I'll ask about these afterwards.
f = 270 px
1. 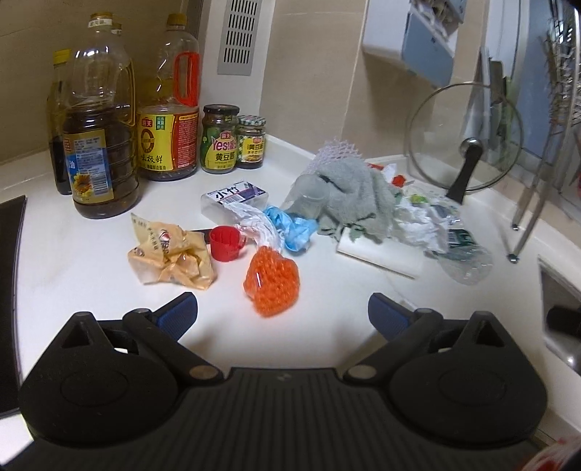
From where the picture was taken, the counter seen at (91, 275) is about 238 mm away.
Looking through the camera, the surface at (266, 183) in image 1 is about 481 mm away.
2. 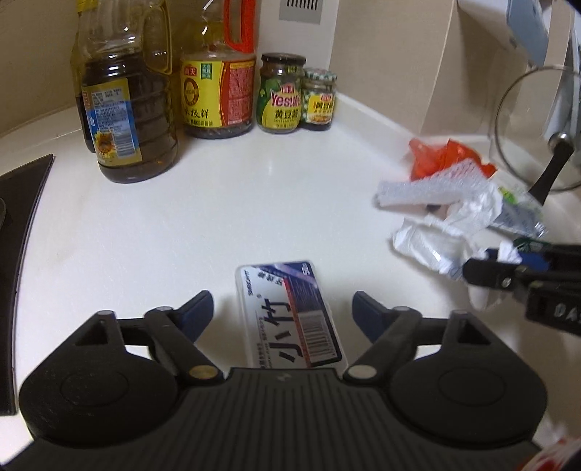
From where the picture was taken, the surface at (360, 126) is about 402 mm away.
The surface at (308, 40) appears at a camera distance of 379 mm.
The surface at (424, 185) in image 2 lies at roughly 256 mm from the camera.
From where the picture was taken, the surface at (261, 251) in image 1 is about 243 mm away.
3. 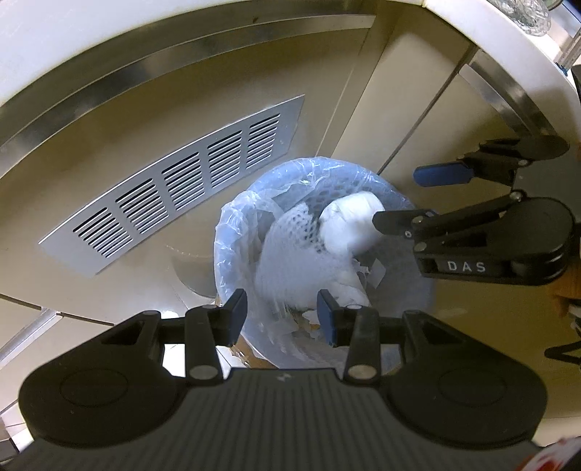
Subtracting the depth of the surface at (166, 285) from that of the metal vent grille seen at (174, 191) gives -136 mm.
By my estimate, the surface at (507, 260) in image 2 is 131 mm from the camera.
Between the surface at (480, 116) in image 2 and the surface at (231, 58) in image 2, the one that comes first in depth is the surface at (231, 58) in image 2.
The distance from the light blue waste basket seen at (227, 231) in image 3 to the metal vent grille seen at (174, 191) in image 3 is 72 mm.
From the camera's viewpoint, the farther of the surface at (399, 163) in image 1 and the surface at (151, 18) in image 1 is the surface at (399, 163) in image 1.
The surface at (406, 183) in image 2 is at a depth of 271 mm.
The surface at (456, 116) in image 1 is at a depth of 619 mm.
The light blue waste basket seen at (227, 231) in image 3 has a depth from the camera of 253 mm.
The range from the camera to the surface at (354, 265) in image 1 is 320 mm.
